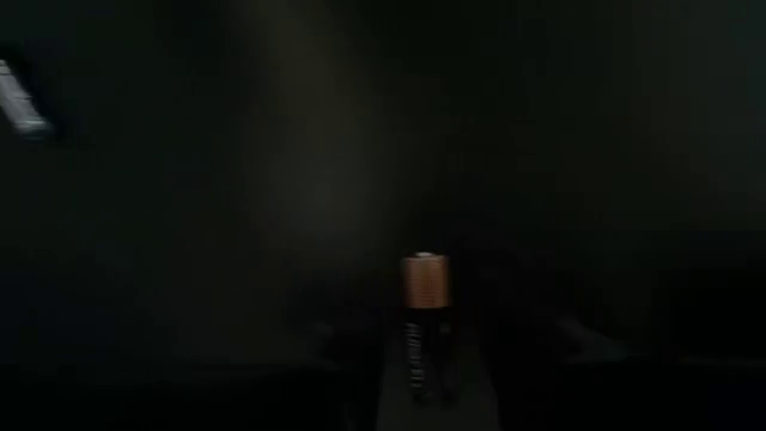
[request] Find the depth of the copper-capped battery at (426, 281).
A. 12.8 cm
B. 7.3 cm
[reply] A. 12.8 cm
[request] Do you know how wide the copper-capped battery at (426, 281) is, in centimeters?
[reply] 1.4 cm
